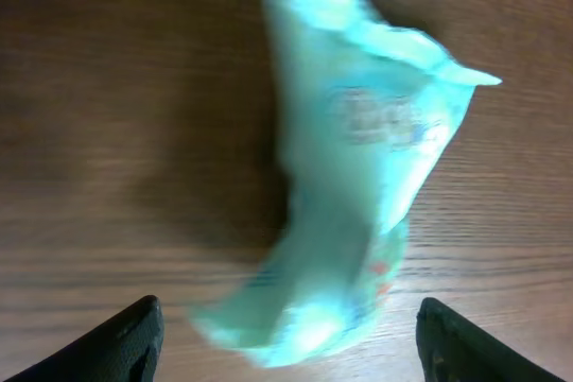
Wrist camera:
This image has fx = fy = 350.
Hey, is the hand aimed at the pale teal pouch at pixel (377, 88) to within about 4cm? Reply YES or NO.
NO
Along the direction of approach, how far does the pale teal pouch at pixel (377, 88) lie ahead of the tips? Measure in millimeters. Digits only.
33
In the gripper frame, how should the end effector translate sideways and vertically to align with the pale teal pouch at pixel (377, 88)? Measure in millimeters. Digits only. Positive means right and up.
(26, 56)
